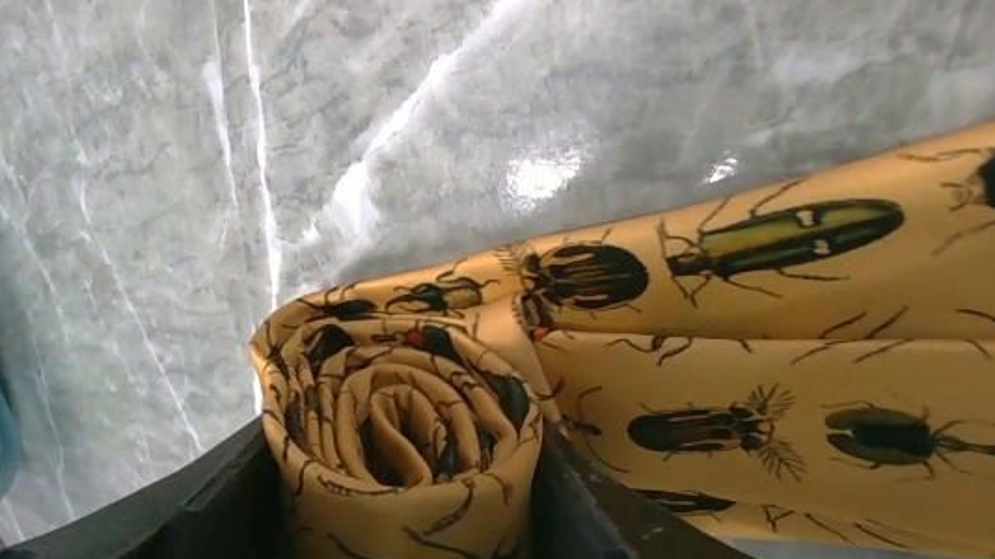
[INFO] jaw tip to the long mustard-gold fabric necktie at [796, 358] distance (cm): 7.4
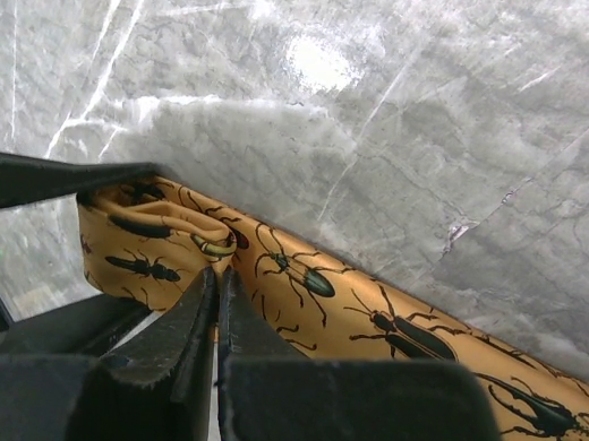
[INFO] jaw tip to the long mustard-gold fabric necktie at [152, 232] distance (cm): 2.7
